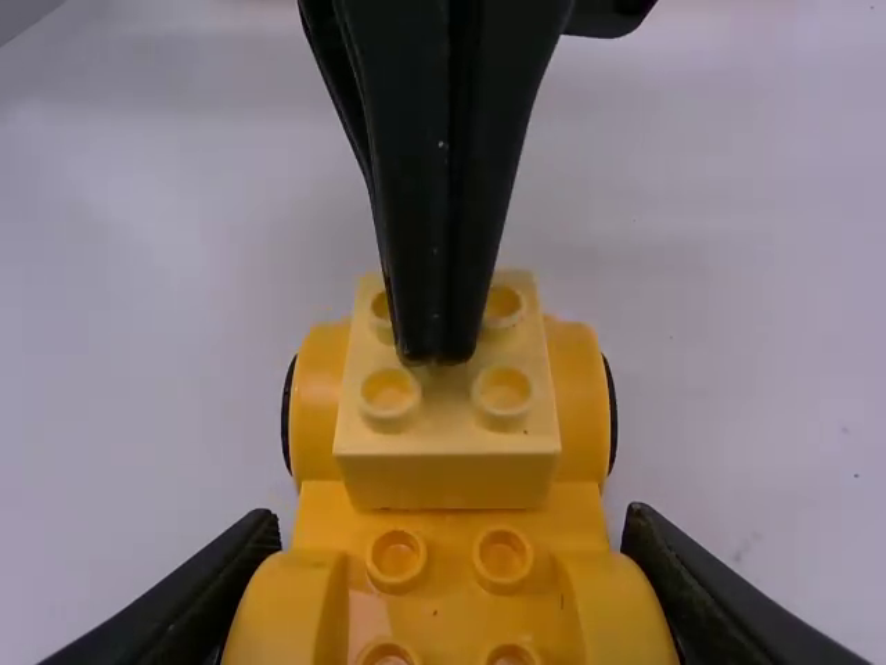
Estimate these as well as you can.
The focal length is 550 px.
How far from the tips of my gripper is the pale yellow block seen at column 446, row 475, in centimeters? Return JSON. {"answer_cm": 2.4}
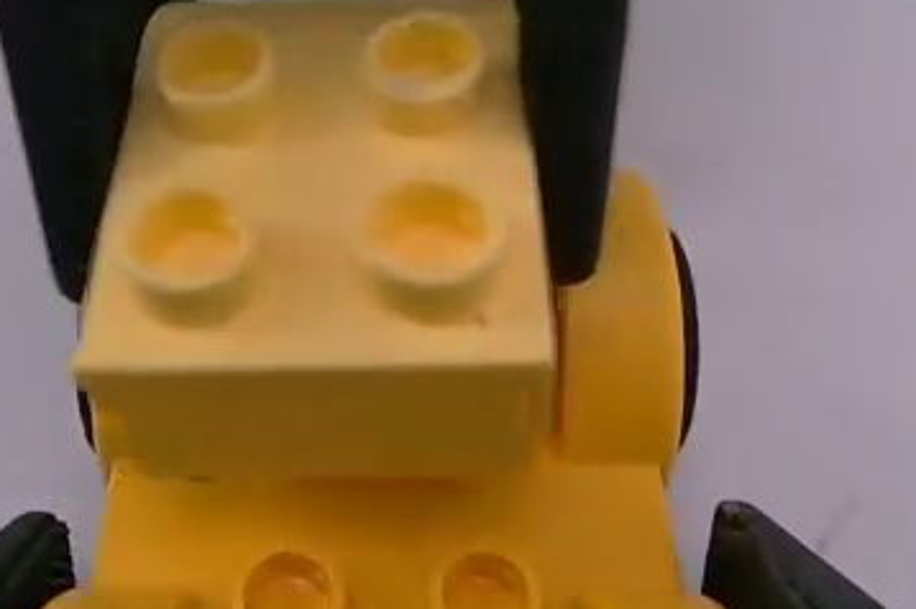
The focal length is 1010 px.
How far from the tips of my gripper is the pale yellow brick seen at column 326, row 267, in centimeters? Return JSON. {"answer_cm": 3.7}
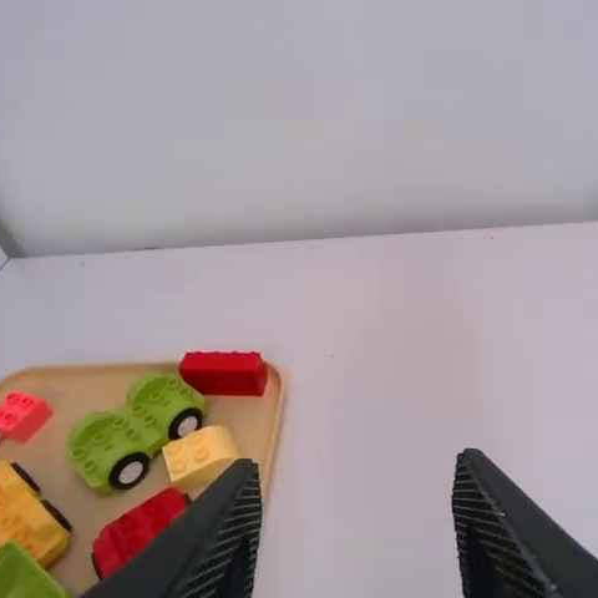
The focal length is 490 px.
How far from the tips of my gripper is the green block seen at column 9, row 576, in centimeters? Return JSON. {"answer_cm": 28.9}
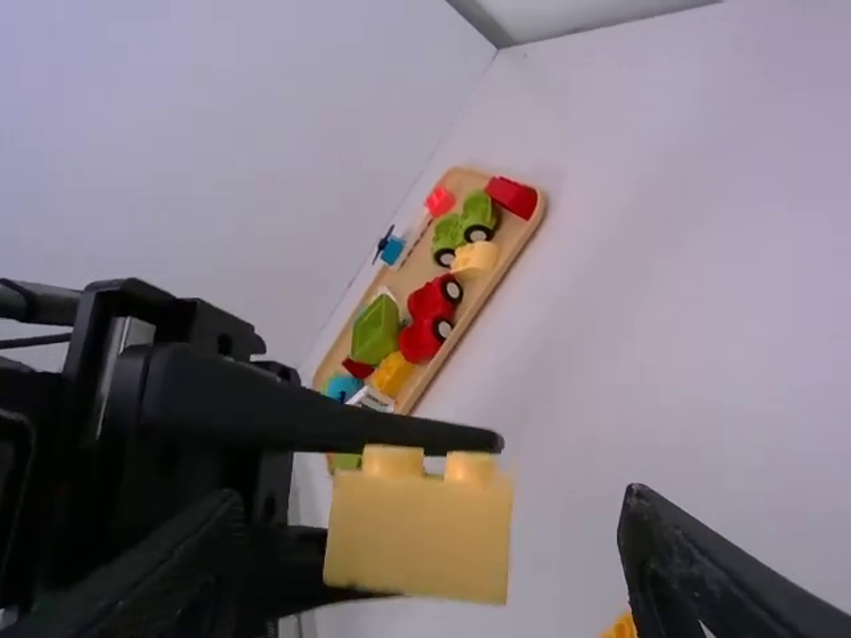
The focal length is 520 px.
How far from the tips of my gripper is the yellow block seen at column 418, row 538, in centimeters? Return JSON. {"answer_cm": 0.5}
